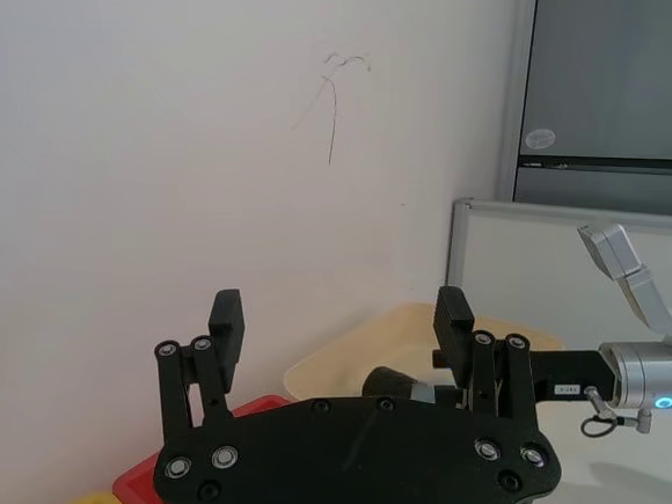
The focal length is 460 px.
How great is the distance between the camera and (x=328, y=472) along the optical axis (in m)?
0.10

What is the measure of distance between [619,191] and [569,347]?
13.93 inches

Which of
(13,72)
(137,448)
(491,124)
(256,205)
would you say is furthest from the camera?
(491,124)

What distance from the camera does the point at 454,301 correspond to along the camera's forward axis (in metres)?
0.17

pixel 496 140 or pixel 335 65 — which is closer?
pixel 335 65

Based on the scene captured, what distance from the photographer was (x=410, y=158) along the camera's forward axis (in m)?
0.75

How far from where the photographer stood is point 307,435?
0.11 m

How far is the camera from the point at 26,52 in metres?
0.31

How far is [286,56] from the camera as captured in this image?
1.624 ft

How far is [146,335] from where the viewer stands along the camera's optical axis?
1.410 ft

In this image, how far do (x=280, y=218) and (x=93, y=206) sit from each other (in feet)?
0.72

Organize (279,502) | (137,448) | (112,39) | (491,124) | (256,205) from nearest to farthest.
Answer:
(279,502), (112,39), (137,448), (256,205), (491,124)

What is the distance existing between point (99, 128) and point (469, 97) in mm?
701

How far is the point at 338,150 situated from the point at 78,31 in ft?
1.08

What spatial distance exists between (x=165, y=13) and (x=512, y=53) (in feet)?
2.69

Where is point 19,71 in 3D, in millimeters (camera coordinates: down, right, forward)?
(-123, -216, 308)

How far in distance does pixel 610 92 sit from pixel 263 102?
2.585 feet

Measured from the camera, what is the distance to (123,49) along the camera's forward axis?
1.181 feet

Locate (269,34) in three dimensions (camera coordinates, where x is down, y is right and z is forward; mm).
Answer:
(-225, -69, 470)

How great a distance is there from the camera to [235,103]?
1.496 feet

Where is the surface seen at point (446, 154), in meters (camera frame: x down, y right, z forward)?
(-0.180, 0.204, 0.841)

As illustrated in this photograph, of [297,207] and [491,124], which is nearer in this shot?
[297,207]

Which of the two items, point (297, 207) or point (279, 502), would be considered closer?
point (279, 502)
